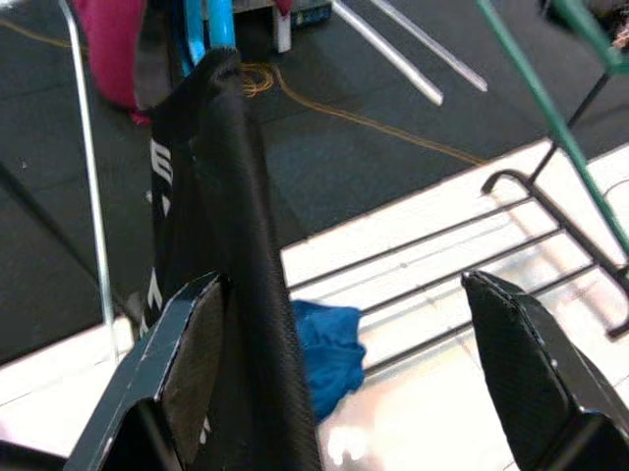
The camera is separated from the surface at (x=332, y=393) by 0.691 meters.
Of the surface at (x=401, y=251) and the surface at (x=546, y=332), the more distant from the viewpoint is the surface at (x=401, y=251).
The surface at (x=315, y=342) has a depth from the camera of 0.733 meters.
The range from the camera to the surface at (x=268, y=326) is 0.099 meters.
